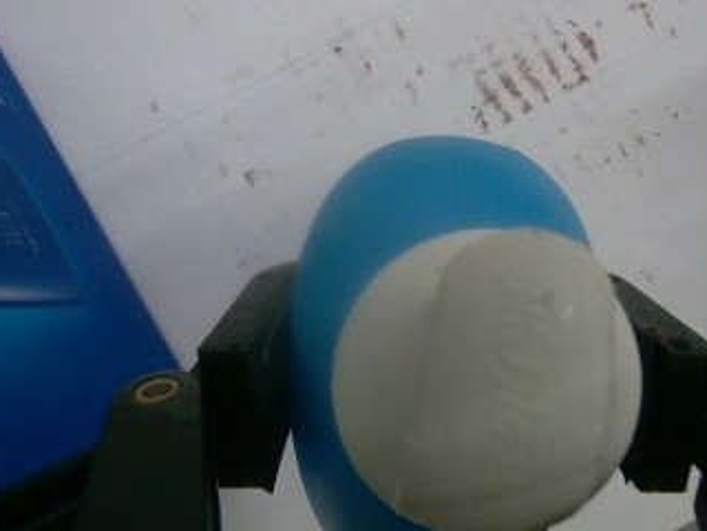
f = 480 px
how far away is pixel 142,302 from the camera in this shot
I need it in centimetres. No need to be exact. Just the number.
24

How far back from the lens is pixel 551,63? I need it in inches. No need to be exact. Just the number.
9

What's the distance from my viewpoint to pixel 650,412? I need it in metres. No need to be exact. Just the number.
0.07

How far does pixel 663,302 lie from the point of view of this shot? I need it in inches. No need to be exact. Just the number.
9

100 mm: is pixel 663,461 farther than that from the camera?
No

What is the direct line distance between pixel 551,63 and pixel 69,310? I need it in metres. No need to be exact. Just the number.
0.24

